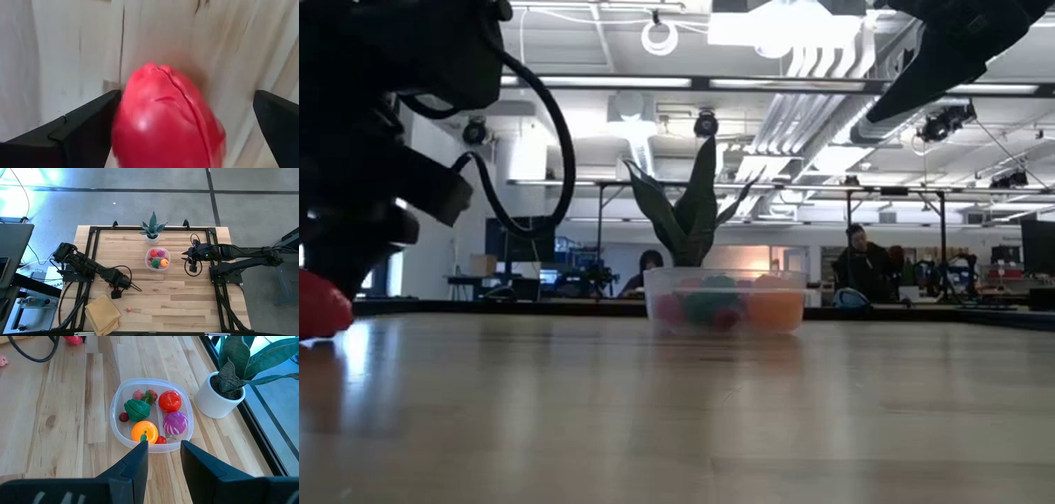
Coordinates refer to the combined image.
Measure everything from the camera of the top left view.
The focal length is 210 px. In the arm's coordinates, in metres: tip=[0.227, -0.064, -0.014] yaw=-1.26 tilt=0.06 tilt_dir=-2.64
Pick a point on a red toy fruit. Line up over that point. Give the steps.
Red toy fruit: at (167, 121)
Where the gripper would land: (192, 101)
Gap right in the picture ≈ -0.013 m
Gap up in the picture ≈ 0.012 m, ignoring height (the point only appears below the landing spot because of the viewpoint)
Picture right, in the arm's axes = (cos(yaw), sin(yaw)) = (cos(-1.26), sin(-1.26)) = (0.306, -0.952)
Picture up, in the arm's axes = (-sin(yaw), cos(yaw)) = (0.952, 0.306)
Move = gap right × picture right + gap up × picture up = -0.013 × (0.306, -0.952) + 0.012 × (0.952, 0.306) = (0.007, 0.016) m
Goal = tip + move = (0.227, -0.064) + (0.007, 0.016) = (0.234, -0.048) m
Length of the move = √(0.007² + 0.016²) = 0.017 m
Lined up before the move (within 0.02 m)? 0.017 < 0.02, so yes
